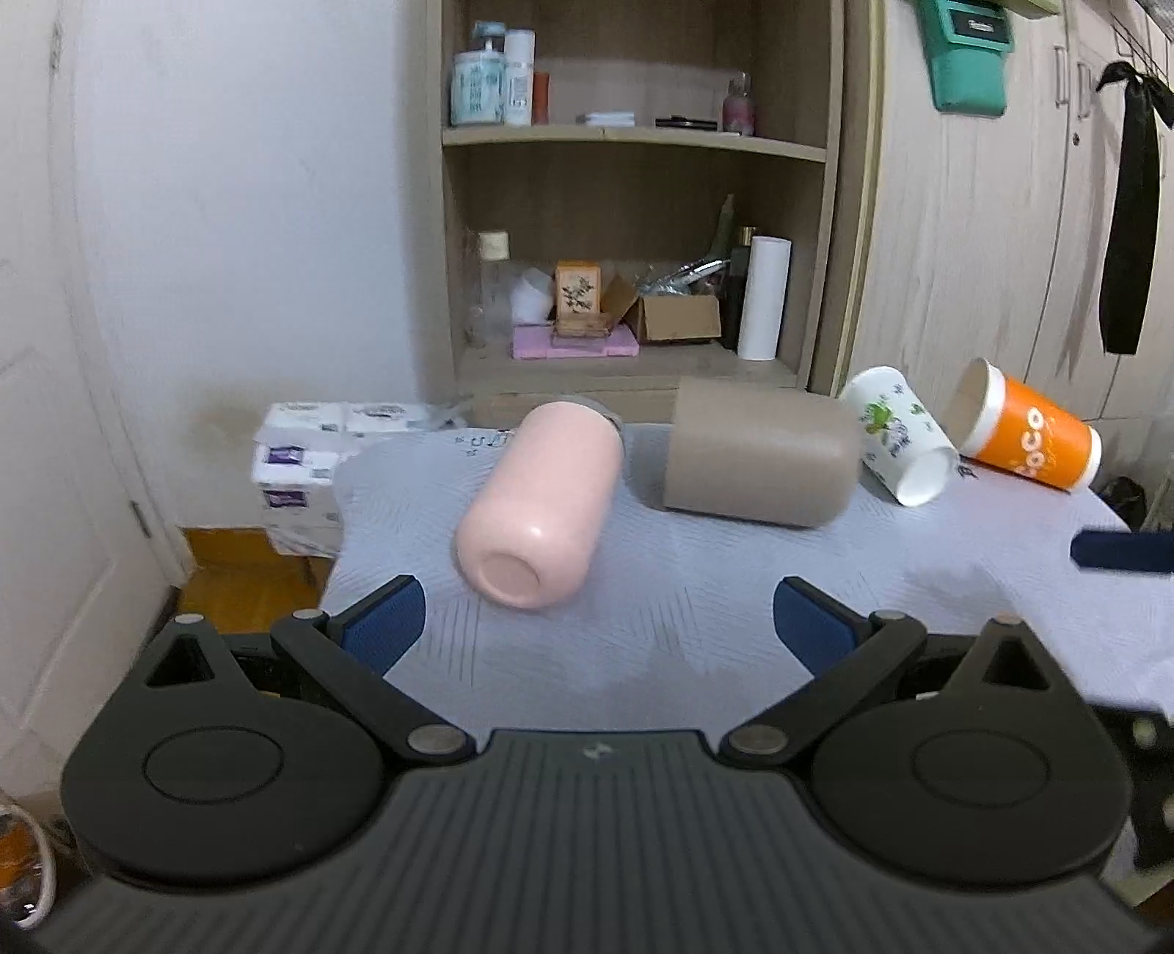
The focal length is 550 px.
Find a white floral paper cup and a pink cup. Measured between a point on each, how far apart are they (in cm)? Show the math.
White floral paper cup: pixel (899, 445), depth ≈ 31.1 cm
Pink cup: pixel (539, 507), depth ≈ 22.9 cm
Offset across the image ≈ 22.0 cm
Depth offset = 31.1 - 22.9 = 8.2 cm
Distance = √(offset across the image² + depth offset²) = √(22.0² + 8.2²) = 23.5 cm
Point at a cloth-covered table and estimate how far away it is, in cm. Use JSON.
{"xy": [660, 630], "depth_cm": 24.0}
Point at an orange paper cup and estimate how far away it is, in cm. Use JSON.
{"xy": [1026, 437], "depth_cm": 32.5}
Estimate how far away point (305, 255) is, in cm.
86.5
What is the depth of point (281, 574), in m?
1.208
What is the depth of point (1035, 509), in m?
0.320
